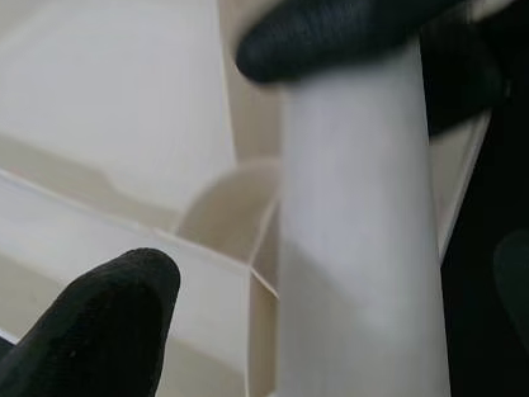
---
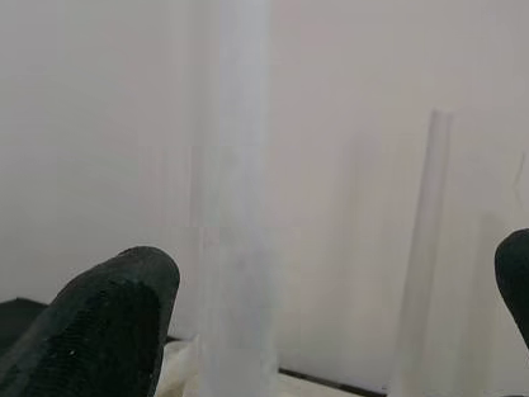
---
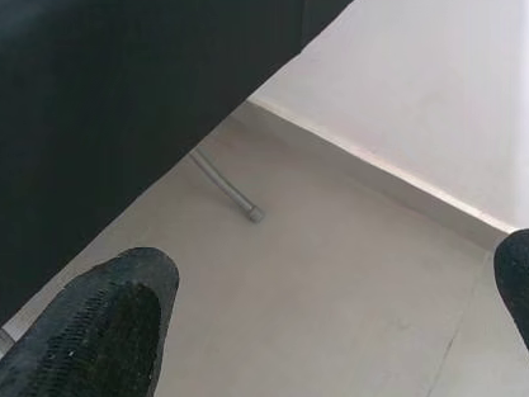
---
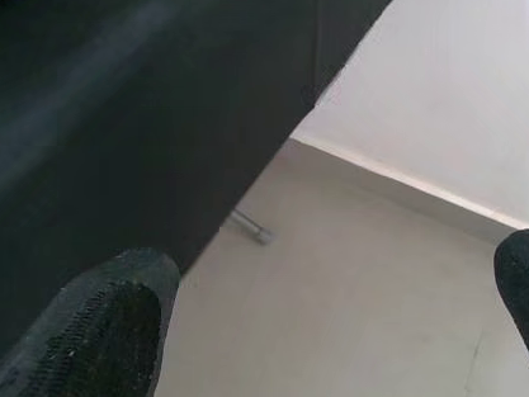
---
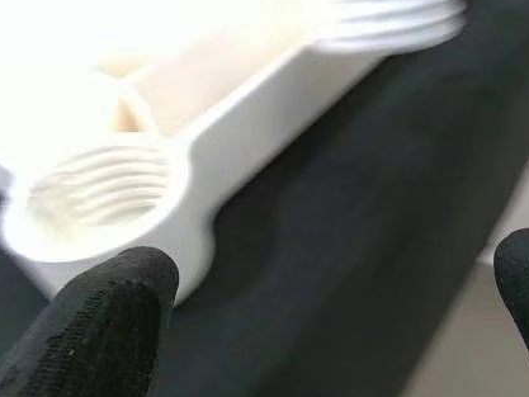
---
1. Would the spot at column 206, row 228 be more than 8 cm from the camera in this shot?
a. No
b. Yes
b
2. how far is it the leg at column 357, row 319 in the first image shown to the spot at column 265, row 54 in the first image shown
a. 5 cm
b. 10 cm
a
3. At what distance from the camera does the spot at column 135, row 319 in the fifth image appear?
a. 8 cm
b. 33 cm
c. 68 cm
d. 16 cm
a
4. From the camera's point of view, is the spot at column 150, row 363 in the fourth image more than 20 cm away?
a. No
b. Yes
a
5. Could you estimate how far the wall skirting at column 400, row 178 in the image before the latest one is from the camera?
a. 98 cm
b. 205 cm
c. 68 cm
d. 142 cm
a
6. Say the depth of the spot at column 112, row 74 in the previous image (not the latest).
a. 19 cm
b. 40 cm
a
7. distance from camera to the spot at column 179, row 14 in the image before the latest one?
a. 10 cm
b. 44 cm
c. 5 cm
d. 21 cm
d
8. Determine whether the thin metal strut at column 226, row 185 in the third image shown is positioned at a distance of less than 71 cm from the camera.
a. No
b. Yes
a
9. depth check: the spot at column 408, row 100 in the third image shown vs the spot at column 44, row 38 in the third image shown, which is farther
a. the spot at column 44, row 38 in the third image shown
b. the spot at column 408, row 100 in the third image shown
b
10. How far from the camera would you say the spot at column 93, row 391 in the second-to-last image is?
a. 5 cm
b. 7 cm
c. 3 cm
b
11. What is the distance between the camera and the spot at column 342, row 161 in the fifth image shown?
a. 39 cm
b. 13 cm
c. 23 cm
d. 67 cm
c
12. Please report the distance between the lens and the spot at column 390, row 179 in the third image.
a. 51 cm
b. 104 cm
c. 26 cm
b
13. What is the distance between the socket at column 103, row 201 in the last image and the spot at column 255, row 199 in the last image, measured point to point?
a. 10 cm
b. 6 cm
b
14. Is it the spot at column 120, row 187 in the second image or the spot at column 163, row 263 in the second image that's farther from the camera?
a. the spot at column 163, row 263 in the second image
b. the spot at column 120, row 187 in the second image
b
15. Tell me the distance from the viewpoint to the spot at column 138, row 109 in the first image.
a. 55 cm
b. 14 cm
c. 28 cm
c
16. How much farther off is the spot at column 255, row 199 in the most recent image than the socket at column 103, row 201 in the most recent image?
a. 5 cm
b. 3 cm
b
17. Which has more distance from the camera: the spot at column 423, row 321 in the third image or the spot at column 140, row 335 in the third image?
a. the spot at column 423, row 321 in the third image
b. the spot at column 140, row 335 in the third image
a
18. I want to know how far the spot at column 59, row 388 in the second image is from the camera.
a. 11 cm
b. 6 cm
b
